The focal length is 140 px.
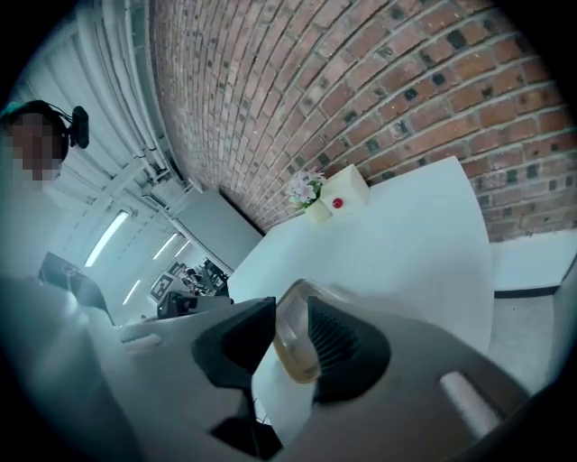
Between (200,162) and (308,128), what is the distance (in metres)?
1.298

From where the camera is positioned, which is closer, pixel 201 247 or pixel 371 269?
pixel 371 269

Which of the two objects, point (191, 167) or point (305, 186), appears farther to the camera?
point (191, 167)

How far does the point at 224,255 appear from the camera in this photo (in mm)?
1230

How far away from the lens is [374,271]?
201 millimetres

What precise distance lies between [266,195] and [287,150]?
1.390 ft

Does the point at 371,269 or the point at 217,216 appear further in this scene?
the point at 217,216

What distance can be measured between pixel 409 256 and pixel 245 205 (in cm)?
129.7

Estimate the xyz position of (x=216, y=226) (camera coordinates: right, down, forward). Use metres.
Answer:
(-0.693, -0.031, 1.250)

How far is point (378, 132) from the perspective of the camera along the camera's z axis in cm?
28.2

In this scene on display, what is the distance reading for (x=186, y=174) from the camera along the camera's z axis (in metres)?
1.916

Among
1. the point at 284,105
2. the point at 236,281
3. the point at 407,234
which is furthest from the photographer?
the point at 236,281

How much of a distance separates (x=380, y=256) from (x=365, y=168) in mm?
319

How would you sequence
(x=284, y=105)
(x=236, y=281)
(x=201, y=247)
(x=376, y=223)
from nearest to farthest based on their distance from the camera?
(x=376, y=223) < (x=284, y=105) < (x=236, y=281) < (x=201, y=247)

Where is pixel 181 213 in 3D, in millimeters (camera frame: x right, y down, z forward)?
(-1013, -160, 1109)

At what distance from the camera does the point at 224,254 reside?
1232mm

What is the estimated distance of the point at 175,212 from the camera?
1.577 metres

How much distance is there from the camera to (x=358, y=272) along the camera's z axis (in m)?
0.227

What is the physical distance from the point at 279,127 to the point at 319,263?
1.668ft

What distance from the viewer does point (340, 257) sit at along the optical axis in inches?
11.46

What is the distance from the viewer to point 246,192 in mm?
1066

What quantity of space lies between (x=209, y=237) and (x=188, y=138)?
0.956 meters

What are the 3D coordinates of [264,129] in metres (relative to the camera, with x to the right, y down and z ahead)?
(-0.097, -0.430, 0.500)
